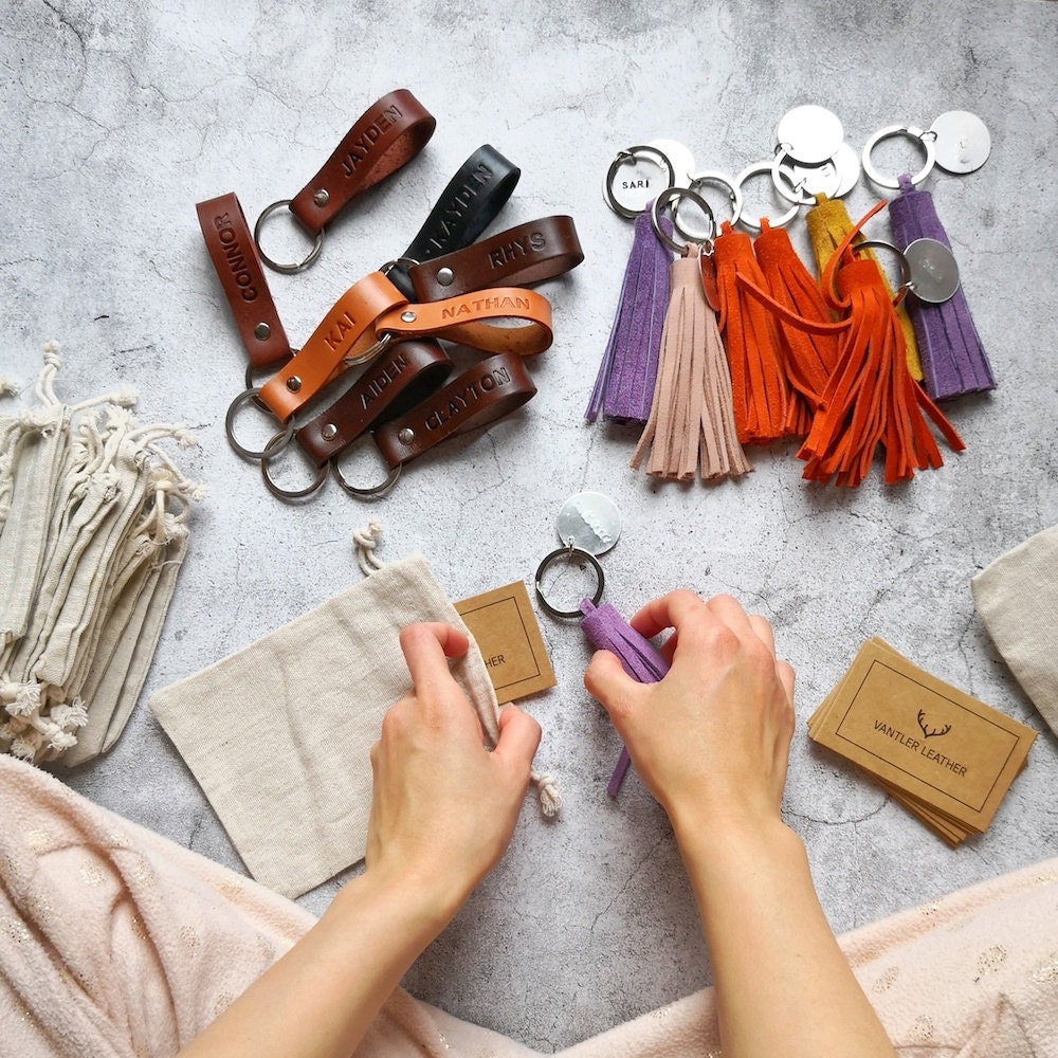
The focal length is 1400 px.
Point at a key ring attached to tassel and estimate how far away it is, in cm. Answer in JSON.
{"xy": [599, 621], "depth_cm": 62.0}
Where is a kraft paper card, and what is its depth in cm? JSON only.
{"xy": [923, 741], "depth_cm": 62.6}
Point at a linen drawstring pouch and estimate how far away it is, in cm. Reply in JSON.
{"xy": [311, 723], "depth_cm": 62.2}
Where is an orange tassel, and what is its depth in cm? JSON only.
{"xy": [865, 382], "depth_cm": 63.1}
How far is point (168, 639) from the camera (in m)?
0.636
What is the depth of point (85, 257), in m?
0.654
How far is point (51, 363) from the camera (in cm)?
64.0
